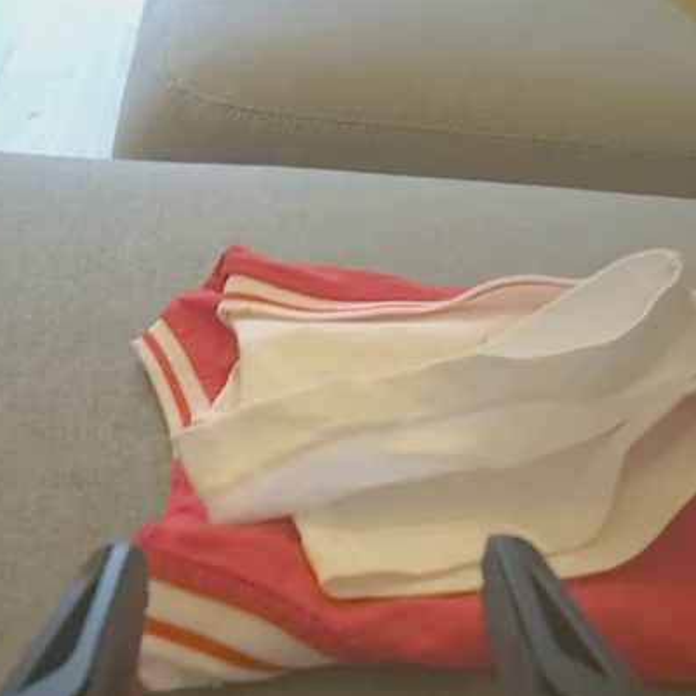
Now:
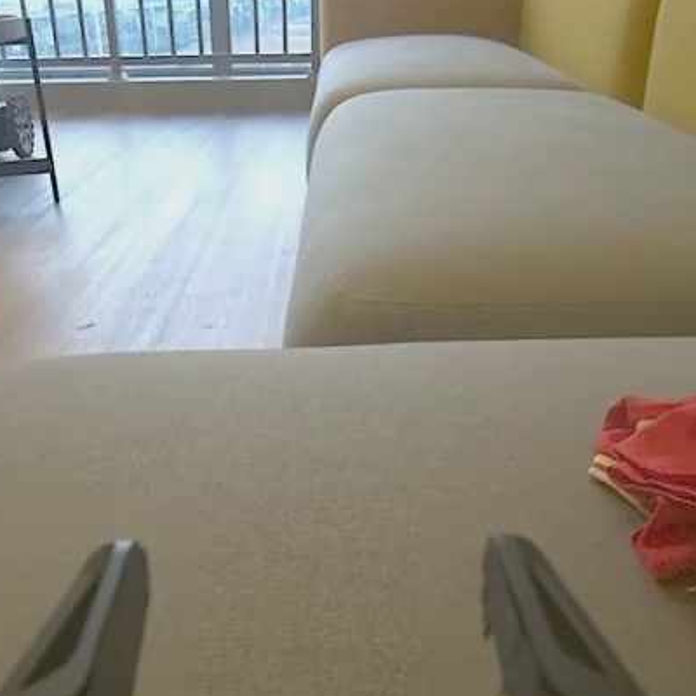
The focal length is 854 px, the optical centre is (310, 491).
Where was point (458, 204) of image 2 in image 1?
out of view
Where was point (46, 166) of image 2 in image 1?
out of view
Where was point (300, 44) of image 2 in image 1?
out of view
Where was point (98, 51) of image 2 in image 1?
out of view
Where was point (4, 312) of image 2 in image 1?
out of view
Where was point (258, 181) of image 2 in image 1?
out of view
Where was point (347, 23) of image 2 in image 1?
out of view
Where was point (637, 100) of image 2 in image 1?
out of view
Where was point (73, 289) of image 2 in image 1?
out of view
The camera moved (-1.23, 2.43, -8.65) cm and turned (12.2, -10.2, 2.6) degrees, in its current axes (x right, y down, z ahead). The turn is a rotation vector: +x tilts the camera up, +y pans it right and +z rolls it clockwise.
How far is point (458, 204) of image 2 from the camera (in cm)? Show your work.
In image 1: out of view, so can't triangulate
Depth ≈ 83.1 cm
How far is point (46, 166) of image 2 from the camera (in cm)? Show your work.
In image 1: out of view, so can't triangulate
Depth ≈ 232.2 cm
